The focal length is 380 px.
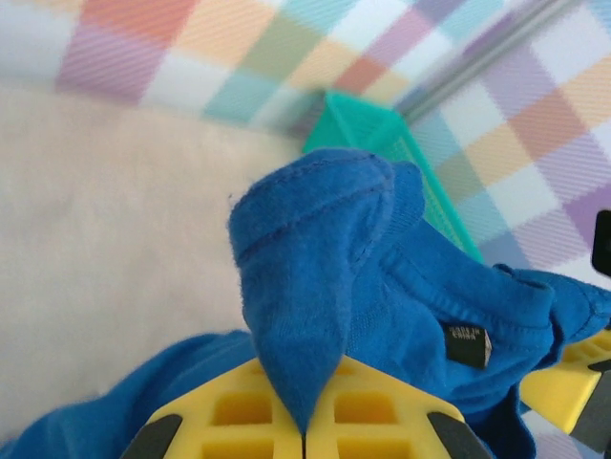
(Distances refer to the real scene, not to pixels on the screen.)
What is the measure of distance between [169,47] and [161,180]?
5.39 inches

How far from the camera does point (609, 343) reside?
18.7 cm

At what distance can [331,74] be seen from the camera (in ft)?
1.80

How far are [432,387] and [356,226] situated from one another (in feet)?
0.28

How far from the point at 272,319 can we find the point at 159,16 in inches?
14.89

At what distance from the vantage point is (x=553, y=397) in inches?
6.87

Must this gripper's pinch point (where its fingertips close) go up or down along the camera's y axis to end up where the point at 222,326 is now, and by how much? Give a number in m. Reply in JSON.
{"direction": "down", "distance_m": 0.058}

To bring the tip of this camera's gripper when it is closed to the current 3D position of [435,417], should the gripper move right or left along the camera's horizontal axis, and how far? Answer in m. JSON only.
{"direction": "right", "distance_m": 0.022}

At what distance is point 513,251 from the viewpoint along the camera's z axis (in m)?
0.68

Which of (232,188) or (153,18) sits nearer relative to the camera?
(153,18)

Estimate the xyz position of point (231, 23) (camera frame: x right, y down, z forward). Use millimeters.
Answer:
(-72, -217, 390)

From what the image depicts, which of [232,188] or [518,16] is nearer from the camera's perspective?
[232,188]

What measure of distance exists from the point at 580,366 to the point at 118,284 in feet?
1.05

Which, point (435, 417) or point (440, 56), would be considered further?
point (440, 56)

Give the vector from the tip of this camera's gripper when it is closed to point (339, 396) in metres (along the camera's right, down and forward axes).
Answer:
(0.007, -0.004, -0.023)

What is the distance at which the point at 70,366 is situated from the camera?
26.5cm

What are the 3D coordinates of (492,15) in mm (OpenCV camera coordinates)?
(305, -341, 590)

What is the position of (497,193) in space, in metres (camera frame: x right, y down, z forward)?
(0.363, -0.068, 0.685)

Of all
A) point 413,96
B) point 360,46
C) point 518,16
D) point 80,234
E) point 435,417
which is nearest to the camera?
point 435,417

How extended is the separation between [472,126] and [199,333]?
2.042ft

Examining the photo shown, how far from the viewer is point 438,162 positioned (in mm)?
749

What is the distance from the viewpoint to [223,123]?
51.6 cm

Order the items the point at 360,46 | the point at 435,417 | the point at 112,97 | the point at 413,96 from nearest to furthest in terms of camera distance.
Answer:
the point at 435,417 < the point at 112,97 < the point at 360,46 < the point at 413,96

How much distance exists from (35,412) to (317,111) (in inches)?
21.01

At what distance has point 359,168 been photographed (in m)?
0.08

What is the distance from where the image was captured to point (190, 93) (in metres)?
0.46

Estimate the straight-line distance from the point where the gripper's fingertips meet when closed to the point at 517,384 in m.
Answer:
0.13
